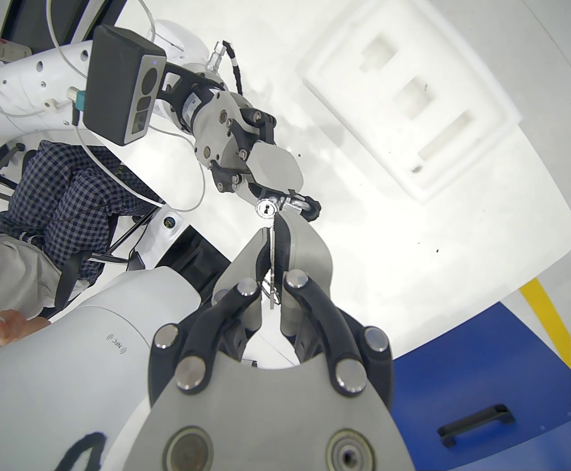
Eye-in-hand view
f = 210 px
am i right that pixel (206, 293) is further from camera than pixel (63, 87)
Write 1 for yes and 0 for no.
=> 1
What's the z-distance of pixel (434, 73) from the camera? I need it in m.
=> 0.307 m
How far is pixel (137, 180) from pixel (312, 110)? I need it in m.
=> 0.743 m
